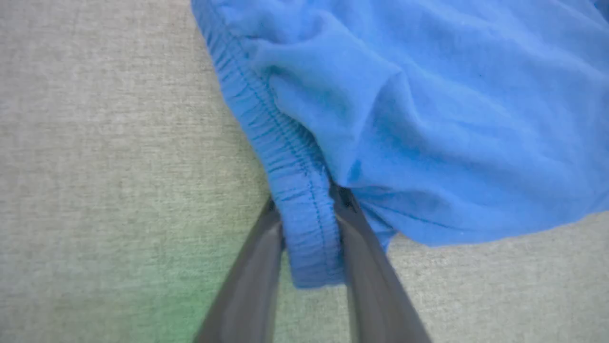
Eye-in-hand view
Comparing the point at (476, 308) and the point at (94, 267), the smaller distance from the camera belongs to the point at (94, 267).
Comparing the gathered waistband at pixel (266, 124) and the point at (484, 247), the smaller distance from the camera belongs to the gathered waistband at pixel (266, 124).
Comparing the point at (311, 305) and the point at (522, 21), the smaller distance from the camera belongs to the point at (311, 305).
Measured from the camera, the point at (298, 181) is 3.2in away.
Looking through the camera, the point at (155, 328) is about 3.4in away.
